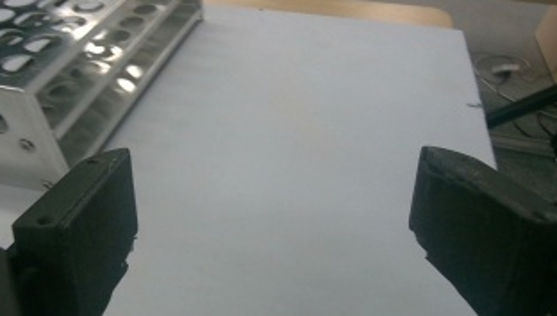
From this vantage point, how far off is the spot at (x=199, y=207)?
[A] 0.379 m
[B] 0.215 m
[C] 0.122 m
[B] 0.215 m
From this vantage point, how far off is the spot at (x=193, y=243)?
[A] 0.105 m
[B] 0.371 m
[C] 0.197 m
[C] 0.197 m
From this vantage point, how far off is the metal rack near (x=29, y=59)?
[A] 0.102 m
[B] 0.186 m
[B] 0.186 m
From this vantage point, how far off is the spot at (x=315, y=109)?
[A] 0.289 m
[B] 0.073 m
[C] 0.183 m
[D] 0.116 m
[A] 0.289 m
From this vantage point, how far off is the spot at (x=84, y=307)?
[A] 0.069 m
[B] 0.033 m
[A] 0.069 m
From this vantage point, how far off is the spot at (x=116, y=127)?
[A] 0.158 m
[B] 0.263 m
[B] 0.263 m
